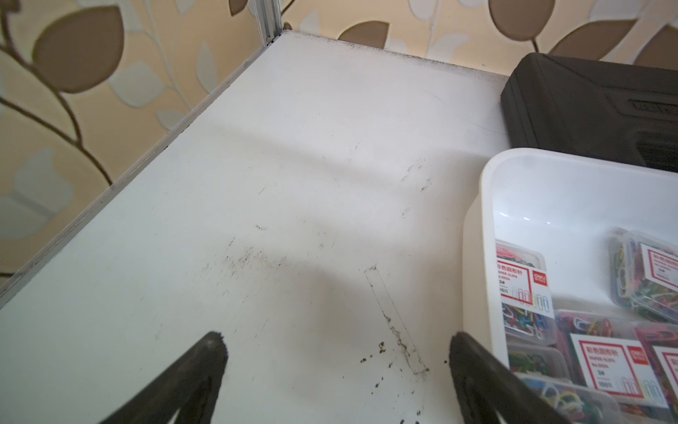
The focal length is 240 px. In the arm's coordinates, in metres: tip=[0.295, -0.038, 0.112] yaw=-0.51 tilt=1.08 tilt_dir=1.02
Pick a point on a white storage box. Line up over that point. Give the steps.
White storage box: pixel (554, 202)
Where the gripper would land: (330, 364)
Gap right in the image ≈ 0.207 m
Gap up in the image ≈ 0.118 m
Image right, in the arm's axes = (cos(yaw), sin(yaw)) = (cos(-0.51), sin(-0.51)) = (0.873, -0.488)
Image up, in the arm's axes = (-sin(yaw), cos(yaw)) = (0.488, 0.873)
Move = gap right × image right + gap up × image up = 0.207 × (0.873, -0.488) + 0.118 × (0.488, 0.873) = (0.238, 0.002) m
Goal = tip + move = (0.295, -0.038) + (0.238, 0.002) = (0.533, -0.036) m
Distance to move = √(0.238² + 0.002²) = 0.238 m
Already lined up (within 0.02 m)? 0.238 ≥ 0.02, so no
